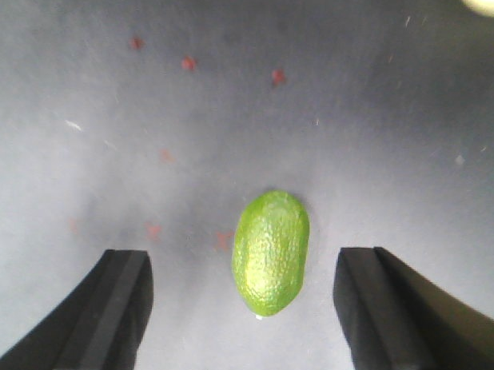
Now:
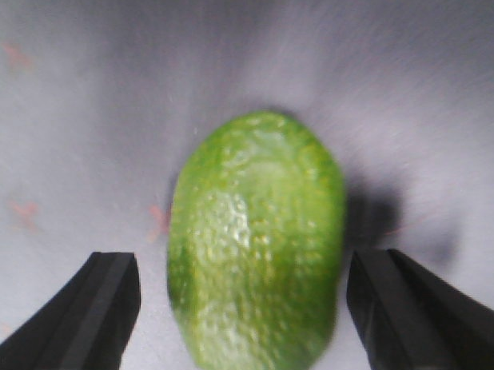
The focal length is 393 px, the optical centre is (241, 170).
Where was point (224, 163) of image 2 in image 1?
[264, 207]
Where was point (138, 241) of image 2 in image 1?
[209, 251]
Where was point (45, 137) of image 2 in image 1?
[171, 194]
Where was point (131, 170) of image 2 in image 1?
[210, 214]
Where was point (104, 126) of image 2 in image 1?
[201, 192]
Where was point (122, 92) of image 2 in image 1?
[212, 177]
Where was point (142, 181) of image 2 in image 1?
[215, 220]
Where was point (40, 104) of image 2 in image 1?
[172, 178]
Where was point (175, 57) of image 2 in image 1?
[239, 164]
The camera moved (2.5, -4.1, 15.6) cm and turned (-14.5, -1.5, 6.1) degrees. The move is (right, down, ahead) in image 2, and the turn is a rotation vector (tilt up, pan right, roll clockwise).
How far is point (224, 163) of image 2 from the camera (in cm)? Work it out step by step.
Match in image 1: (264, 207)
Lens distortion: small
Corrected for the turn = (264, 207) rotated by (14.5, 1.5, -6.1) degrees = (273, 104)
Parallax in y = 104 − 163 = -59 px
Pixels from centre = 104 − 170 = -66 px
Depth = (focal length × move down − pixels from centre × move ahead) / parallax = (393 × (-4.1) − (-66) × 15.6) / (-59) = (-1611.3 − (-1029.6)) / (-59) = -581.7 / (-59) = 9.9 cm
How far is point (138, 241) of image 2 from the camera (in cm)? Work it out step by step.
Match in image 1: (209, 251)
Lens distortion: small
Corrected for the turn = (209, 251) rotated by (14.5, 1.5, -6.1) degrees = (223, 153)
Parallax in y = 153 − 241 = -88 px
Pixels from centre = 153 − 170 = -17 px
Depth = (focal length × move down − pixels from centre × move ahead) / parallax = (393 × (-4.1) − (-17) × 15.6) / (-88) = (-1611.3 − (-265.2)) / (-88) = -1346.1 / (-88) = 15.3 cm
